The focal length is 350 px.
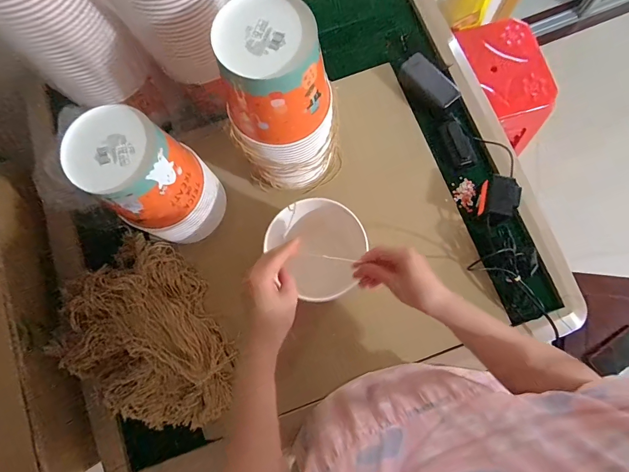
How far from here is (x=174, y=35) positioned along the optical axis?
555 mm

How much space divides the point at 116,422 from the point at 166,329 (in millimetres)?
199

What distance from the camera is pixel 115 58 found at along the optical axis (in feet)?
1.883

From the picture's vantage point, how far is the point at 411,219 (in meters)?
0.703

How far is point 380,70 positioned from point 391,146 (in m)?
0.181

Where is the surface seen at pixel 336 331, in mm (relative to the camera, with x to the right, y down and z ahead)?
(43, 183, 652)

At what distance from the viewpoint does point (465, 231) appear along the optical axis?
2.201ft

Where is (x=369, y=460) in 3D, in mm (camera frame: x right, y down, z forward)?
(53, 215, 323)

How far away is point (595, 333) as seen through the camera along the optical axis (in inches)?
37.61

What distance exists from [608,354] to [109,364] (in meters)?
1.241

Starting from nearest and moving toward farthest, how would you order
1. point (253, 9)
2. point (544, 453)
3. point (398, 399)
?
point (544, 453) → point (398, 399) → point (253, 9)

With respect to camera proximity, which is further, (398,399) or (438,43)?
(438,43)

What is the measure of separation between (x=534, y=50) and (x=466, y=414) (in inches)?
39.59

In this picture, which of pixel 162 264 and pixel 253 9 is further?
pixel 162 264

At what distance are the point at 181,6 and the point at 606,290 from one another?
3.977 ft

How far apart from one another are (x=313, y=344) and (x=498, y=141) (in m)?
0.546

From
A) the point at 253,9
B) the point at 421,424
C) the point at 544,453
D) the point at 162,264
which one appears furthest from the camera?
the point at 162,264

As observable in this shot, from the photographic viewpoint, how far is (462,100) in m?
0.723

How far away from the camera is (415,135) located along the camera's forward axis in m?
0.713

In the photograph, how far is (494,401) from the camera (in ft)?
1.122

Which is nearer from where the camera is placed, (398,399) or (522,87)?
(398,399)

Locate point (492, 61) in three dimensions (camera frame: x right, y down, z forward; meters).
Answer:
(0.497, -0.486, 0.964)

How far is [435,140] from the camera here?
0.725 m
